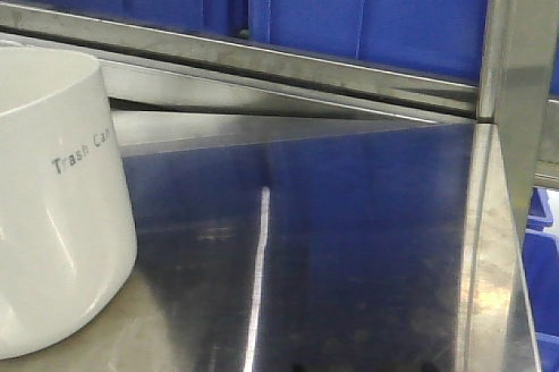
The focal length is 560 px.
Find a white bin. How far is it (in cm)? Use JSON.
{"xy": [51, 214], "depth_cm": 25.2}
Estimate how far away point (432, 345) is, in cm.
28.8
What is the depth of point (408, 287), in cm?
33.0
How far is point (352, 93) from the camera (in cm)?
60.2
